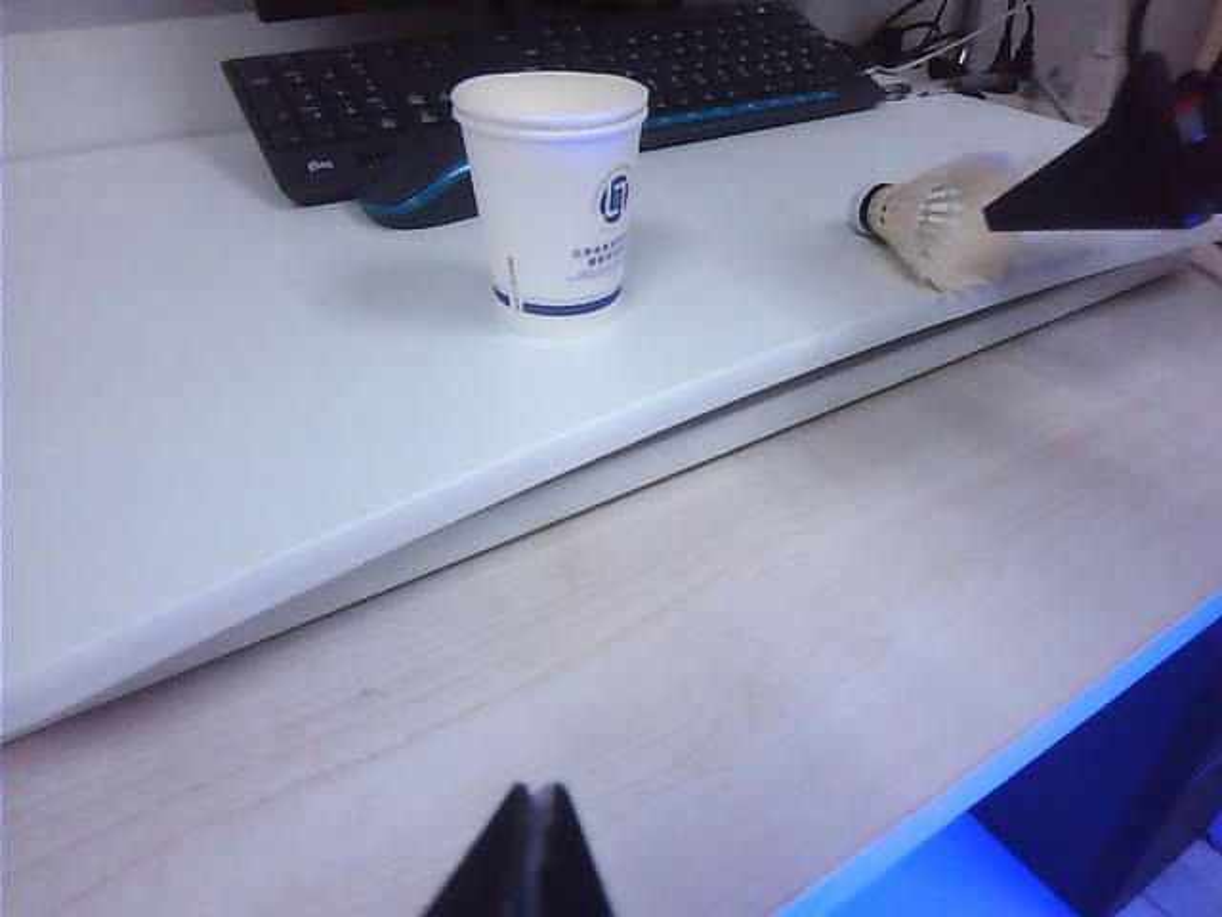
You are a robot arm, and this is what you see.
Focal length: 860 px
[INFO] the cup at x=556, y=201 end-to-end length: 95 millimetres
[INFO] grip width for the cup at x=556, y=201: 60 millimetres
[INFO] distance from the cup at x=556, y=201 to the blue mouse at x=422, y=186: 150 millimetres
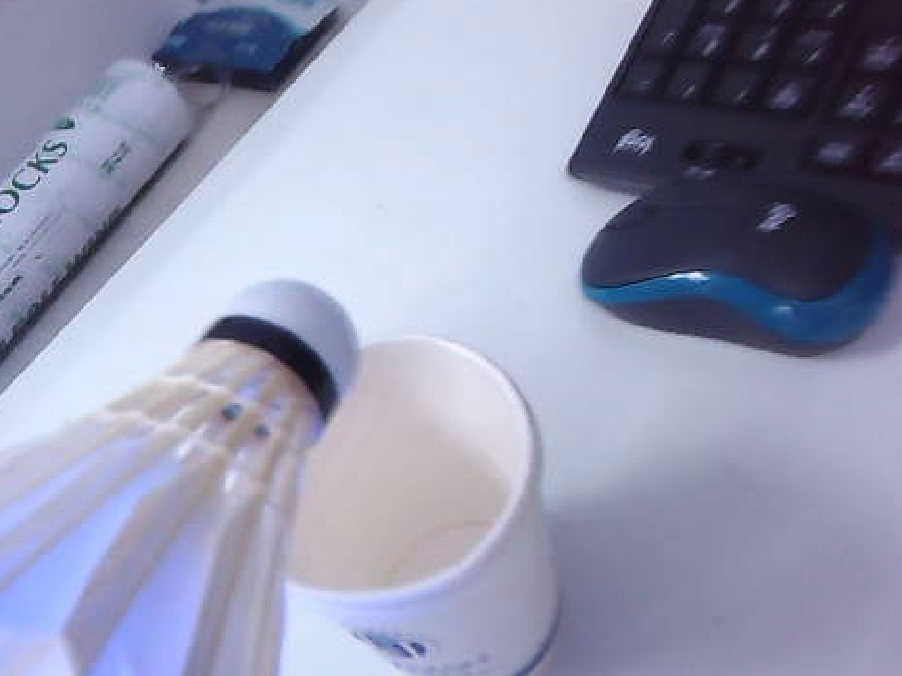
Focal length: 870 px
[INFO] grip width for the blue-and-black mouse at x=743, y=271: 52 millimetres
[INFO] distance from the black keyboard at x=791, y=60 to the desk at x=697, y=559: 189 millimetres
